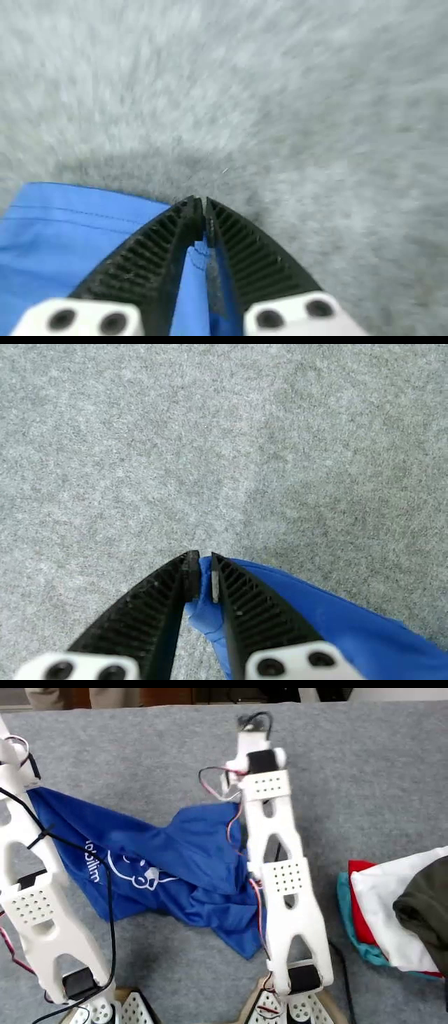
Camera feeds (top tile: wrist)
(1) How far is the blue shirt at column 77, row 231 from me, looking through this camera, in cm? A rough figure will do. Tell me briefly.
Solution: It's 15 cm away.
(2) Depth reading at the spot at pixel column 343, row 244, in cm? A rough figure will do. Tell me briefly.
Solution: The depth is 17 cm.
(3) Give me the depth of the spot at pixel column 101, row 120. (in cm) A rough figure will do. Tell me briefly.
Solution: Approximately 17 cm.
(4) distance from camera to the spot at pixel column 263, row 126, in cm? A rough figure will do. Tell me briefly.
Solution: About 16 cm.
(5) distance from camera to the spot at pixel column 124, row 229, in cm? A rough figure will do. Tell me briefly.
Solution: 15 cm.
